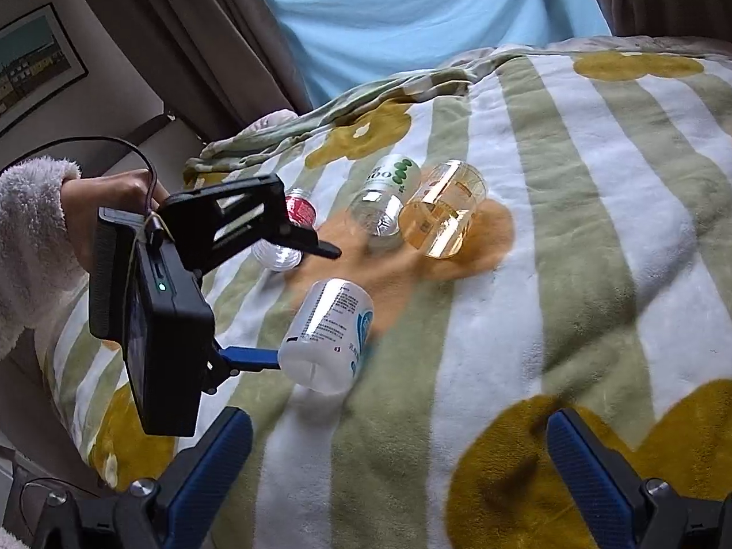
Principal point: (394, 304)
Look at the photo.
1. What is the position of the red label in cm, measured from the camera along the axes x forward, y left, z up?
(44.2, 12.5, 13.3)
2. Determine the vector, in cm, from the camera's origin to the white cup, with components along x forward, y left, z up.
(23.7, 5.2, -2.9)
